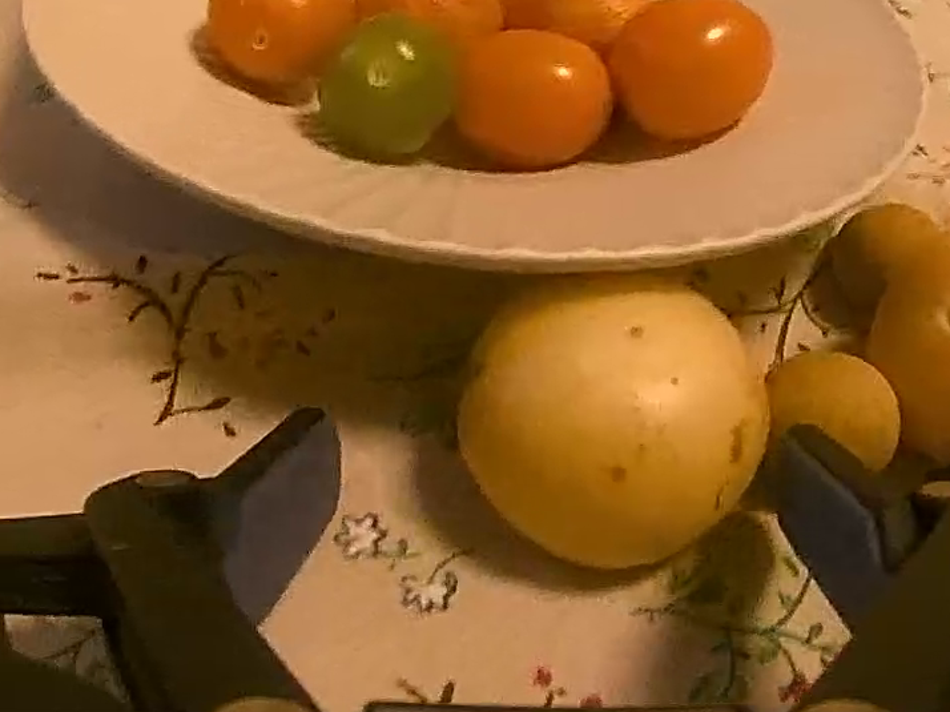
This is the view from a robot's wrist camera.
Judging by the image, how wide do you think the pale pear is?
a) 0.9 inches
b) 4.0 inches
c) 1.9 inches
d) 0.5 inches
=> c
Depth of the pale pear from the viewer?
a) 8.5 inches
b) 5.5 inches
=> b
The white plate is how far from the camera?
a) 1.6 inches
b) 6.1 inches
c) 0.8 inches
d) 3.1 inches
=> b
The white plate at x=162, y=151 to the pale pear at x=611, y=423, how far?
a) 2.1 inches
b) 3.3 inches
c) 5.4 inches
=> b
